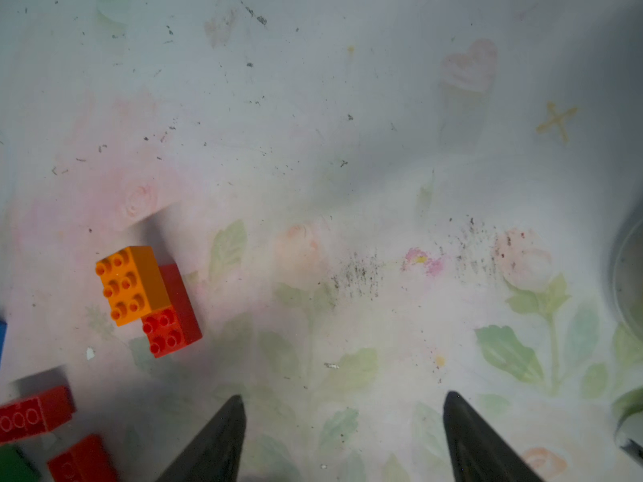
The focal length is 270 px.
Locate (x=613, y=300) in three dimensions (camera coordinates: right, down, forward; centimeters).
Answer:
(19.8, 3.7, 17.0)

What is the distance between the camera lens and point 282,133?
0.22 m

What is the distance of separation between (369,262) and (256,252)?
0.09 metres

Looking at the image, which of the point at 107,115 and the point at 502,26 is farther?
the point at 107,115

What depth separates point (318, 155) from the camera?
0.21 meters

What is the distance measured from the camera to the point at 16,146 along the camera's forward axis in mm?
280

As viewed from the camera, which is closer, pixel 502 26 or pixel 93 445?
pixel 502 26

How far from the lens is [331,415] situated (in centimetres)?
21.4

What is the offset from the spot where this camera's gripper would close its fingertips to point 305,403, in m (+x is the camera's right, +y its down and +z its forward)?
(-0.019, 0.070, 0.125)

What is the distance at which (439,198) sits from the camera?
19.5 cm

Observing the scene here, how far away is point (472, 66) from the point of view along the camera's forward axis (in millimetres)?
189

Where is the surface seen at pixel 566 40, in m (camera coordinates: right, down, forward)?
(0.164, -0.126, 0.176)

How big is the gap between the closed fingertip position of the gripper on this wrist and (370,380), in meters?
0.13

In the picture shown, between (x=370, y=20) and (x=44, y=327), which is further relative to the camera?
(x=44, y=327)

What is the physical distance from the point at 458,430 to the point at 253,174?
20.5cm

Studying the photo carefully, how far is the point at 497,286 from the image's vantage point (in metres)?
0.19

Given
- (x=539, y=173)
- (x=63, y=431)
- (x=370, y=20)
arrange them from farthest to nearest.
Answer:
1. (x=63, y=431)
2. (x=370, y=20)
3. (x=539, y=173)

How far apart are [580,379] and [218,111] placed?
330 millimetres

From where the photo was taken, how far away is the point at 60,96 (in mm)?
268

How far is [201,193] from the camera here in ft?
0.78

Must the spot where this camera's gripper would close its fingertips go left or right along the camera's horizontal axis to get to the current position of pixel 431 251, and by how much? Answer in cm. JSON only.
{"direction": "right", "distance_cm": 7.6}

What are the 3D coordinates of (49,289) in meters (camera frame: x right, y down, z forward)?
(-0.259, 0.044, 0.275)

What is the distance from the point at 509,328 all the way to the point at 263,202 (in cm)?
20.5

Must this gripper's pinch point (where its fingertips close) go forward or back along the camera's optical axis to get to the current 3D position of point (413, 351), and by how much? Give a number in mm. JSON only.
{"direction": "forward", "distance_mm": 106}

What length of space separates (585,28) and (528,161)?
87 mm

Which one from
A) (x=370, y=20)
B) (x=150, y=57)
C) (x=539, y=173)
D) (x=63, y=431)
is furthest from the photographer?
(x=63, y=431)

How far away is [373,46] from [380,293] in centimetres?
17.3
